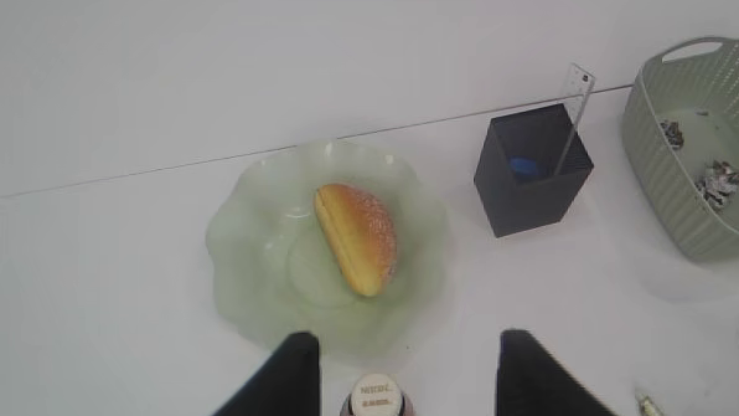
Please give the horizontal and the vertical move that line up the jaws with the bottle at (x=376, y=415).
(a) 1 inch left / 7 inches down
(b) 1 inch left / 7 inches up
a
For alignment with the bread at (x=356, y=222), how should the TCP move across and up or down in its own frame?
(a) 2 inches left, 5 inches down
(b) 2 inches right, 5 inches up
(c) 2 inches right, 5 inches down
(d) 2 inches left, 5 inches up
a
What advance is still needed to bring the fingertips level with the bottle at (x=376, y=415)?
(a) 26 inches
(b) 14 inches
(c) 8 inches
c
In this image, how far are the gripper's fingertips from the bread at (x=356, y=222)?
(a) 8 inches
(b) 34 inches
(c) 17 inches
c
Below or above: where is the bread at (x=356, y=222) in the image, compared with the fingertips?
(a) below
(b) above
b
